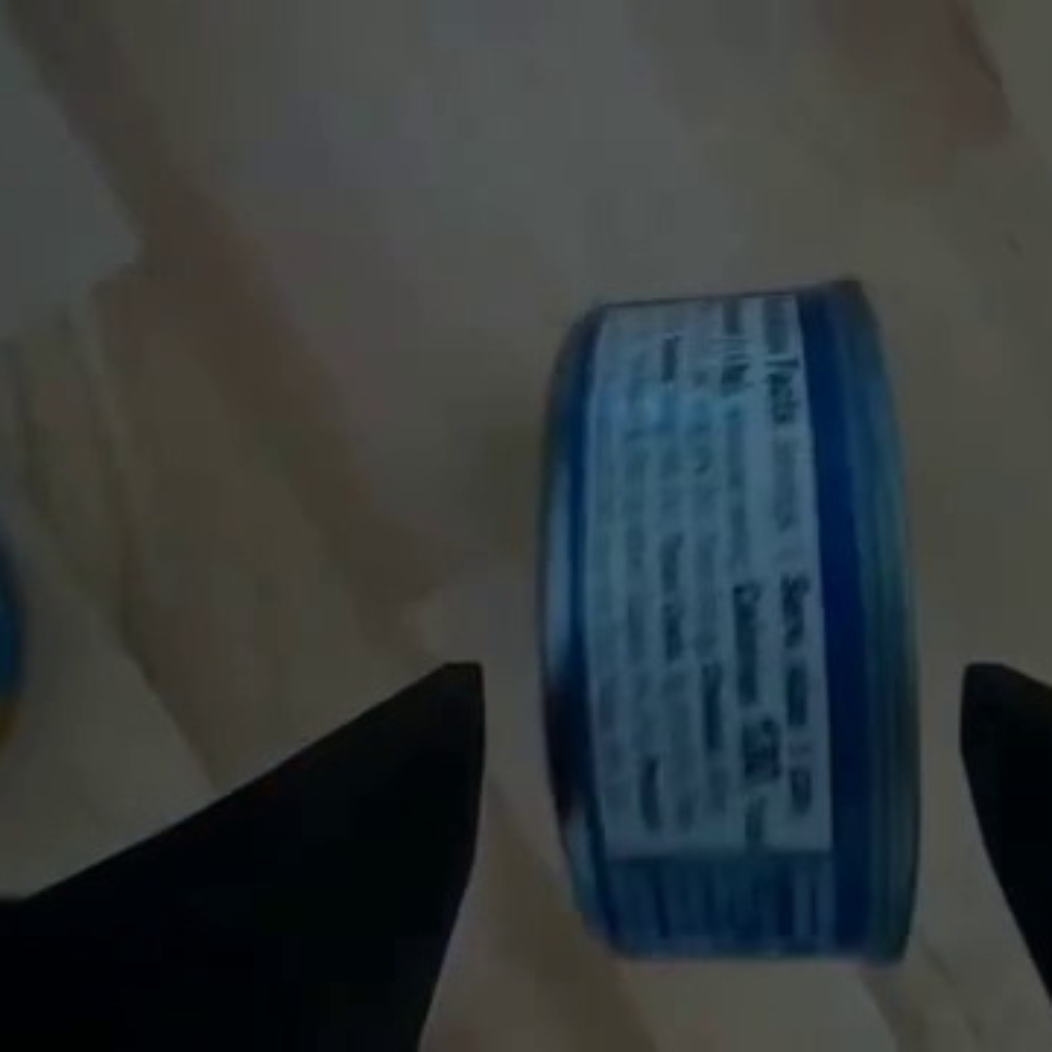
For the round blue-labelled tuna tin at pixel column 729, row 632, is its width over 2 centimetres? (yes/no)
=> yes
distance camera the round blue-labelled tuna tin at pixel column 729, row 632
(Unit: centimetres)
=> 9.7 centimetres
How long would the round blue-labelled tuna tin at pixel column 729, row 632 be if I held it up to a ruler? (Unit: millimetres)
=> 75 millimetres
